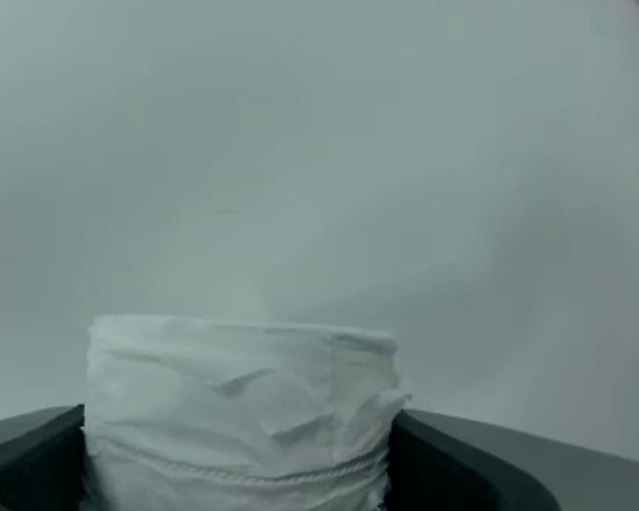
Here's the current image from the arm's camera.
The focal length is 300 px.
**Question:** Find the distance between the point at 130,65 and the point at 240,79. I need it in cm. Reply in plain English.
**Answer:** About 7.6 cm apart.

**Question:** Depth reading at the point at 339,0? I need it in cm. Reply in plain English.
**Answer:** Estimated at 17.9 cm.

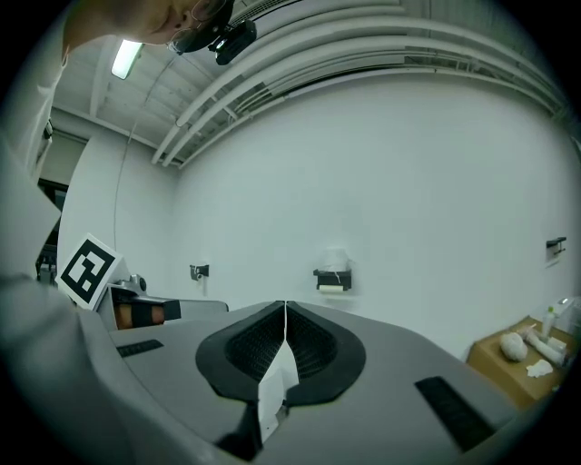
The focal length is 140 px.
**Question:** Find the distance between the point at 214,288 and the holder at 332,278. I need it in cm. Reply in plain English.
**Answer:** About 95.1 cm apart.

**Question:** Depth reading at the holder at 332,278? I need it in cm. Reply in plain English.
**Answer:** Estimated at 55.6 cm.

